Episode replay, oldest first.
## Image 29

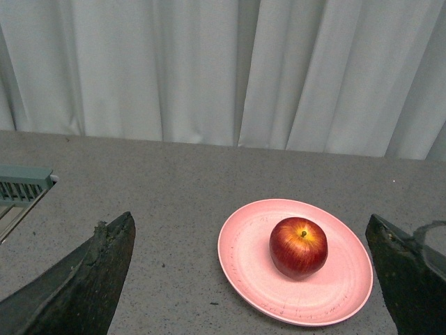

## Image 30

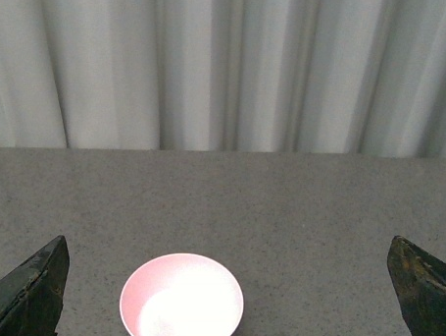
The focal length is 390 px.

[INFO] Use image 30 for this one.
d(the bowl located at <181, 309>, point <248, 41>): 44.5 cm.
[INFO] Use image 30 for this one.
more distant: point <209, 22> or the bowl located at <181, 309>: Point <209, 22>.
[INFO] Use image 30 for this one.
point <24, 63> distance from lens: 60.3 cm.
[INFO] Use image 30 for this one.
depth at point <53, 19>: 59.2 cm.
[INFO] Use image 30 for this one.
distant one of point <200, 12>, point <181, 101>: Point <181, 101>.
